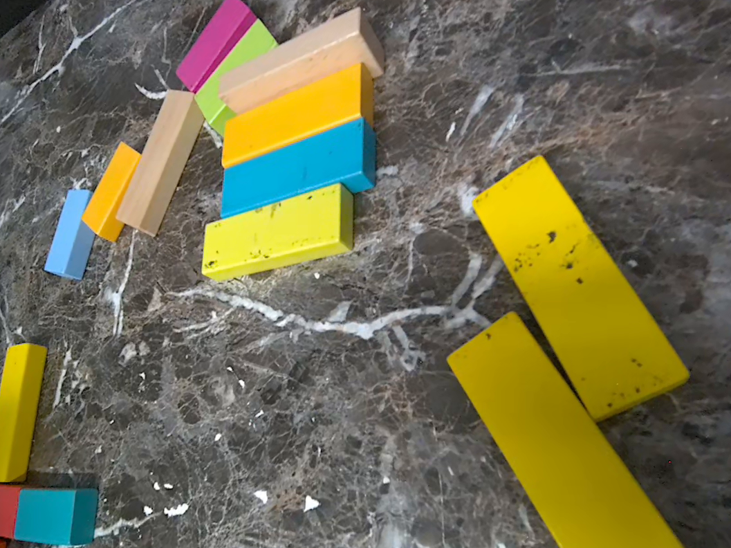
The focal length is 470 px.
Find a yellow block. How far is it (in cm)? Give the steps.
Location: (606, 524)
Edge pixels: (529, 497), (607, 442)
Apparent size = √((607 − 529)² + (497 − 442)²) = 95 px
True size ≈ 3.0 cm
Distance from the camera = focal length × true size / apparent size = 470 × 3.0 / 95 = 14.8 cm
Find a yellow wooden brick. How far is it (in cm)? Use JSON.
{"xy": [334, 101], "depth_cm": 23.7}
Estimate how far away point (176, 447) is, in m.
0.261
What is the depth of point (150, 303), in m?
0.300
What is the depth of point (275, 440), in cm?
22.9
